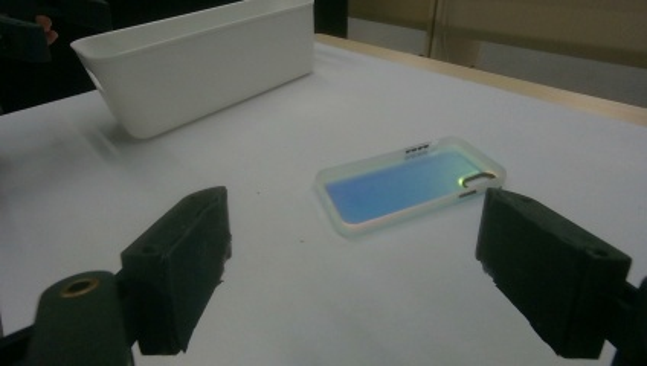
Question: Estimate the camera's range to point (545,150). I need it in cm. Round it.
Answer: 30cm

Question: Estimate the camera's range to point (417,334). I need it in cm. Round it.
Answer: 18cm

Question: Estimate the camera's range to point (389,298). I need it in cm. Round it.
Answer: 20cm

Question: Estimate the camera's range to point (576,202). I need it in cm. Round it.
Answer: 24cm

